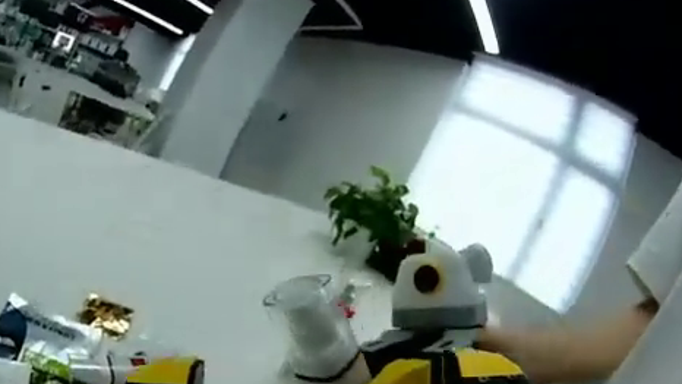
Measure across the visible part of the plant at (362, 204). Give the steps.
True size ~ 37.7 cm
Edge pixels: (327, 203), (417, 208)
Apparent size = sqrt((417 - 327)**2 + (208 - 203)**2) = 90 px
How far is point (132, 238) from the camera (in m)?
0.483
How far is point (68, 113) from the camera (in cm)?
233.4
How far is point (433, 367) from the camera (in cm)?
15.3
